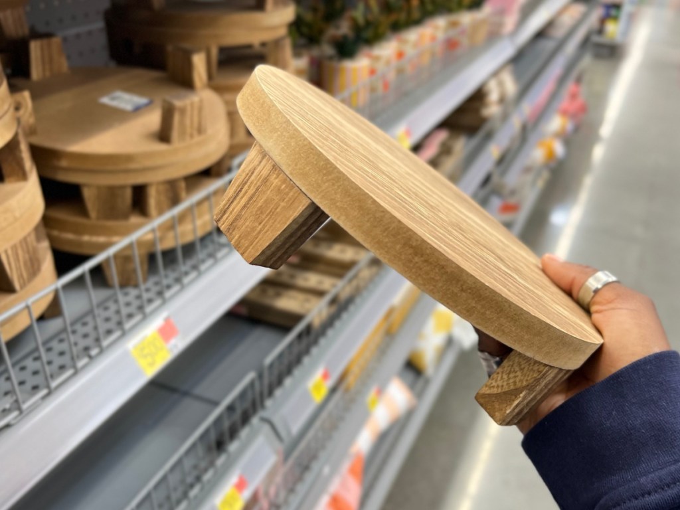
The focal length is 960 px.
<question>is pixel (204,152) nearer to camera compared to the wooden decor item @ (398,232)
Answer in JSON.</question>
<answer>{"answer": false}</answer>
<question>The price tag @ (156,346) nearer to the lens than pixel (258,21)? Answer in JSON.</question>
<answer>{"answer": true}</answer>
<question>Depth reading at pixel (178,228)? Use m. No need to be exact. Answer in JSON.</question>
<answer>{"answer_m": 0.88}</answer>
